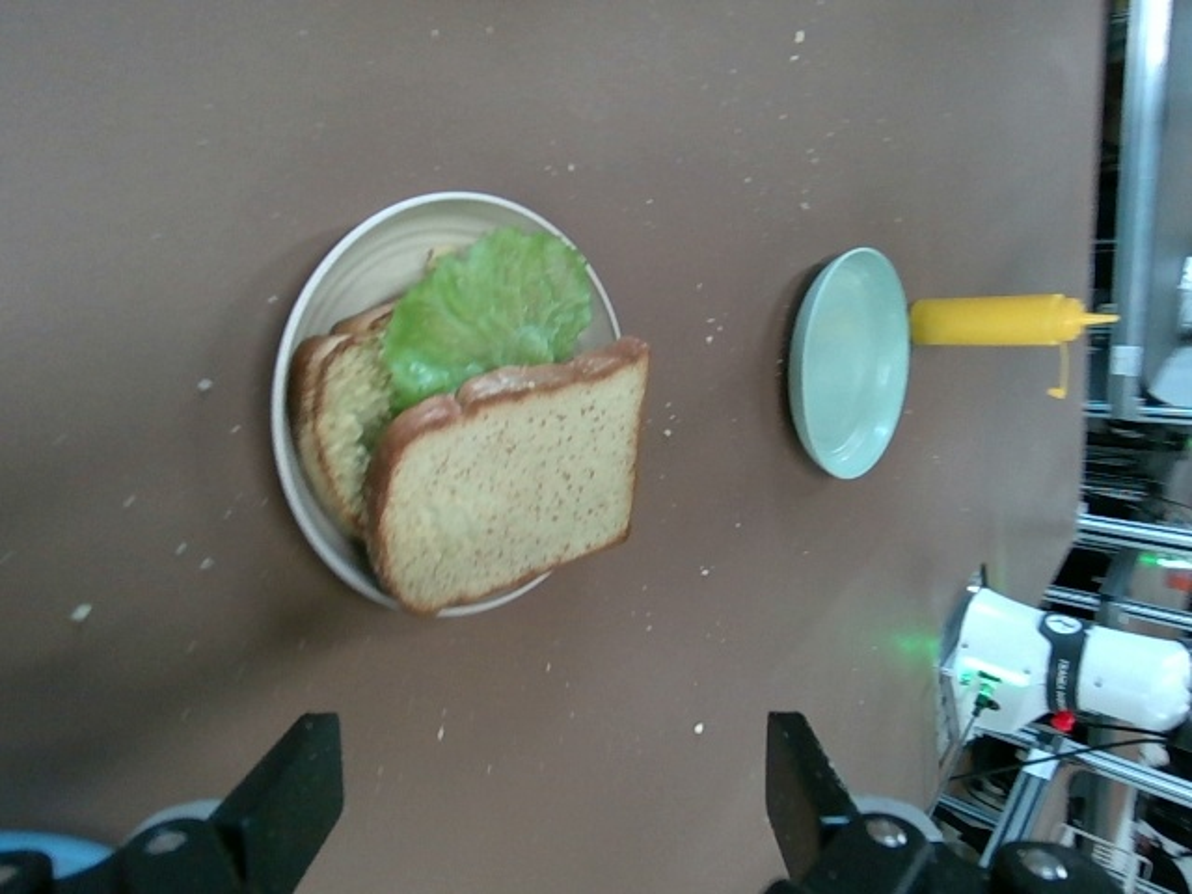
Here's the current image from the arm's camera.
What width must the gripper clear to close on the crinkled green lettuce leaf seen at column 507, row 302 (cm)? It's about 5.0 cm across.
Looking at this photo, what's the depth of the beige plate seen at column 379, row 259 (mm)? Maybe 316 mm.
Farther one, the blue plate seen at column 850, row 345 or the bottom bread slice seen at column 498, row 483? Probably the blue plate.
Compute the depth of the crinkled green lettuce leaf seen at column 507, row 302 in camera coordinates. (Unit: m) Roughly 0.317 m from the viewpoint.
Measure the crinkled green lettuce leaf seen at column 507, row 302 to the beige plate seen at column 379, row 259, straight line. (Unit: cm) Approximately 5.9 cm.
